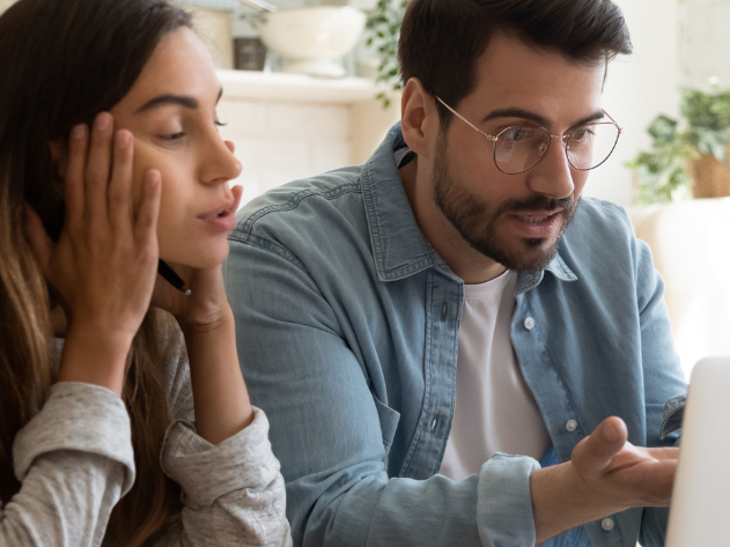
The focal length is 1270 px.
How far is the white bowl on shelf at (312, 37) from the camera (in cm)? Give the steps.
Edge pixels: (257, 28), (364, 28)
Real size: about 23.5 cm
Size in the image = 364 - 257 = 107 px
Distance = focal length * real size / size in the image = 1270 * 23.5 / 107 = 278.9 cm
